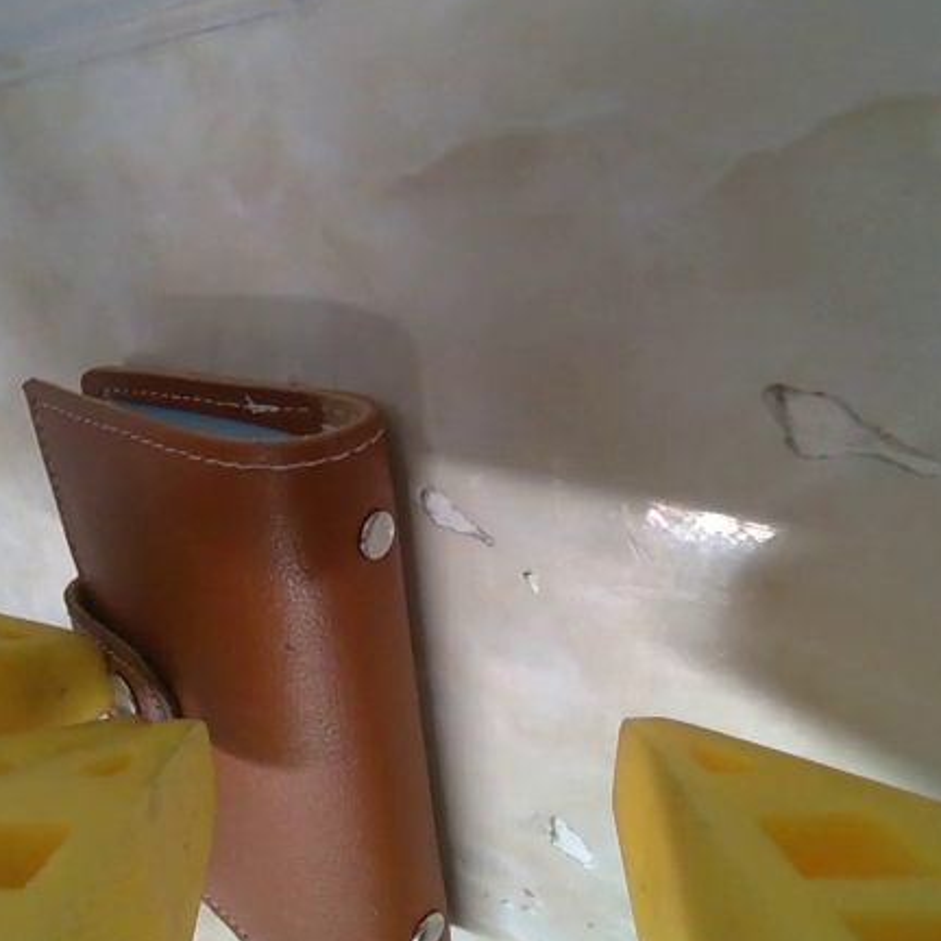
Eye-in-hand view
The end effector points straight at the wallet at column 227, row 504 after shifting 2.4 cm to the left and 1.6 cm up.
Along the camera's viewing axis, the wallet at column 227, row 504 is 11.1 cm out.
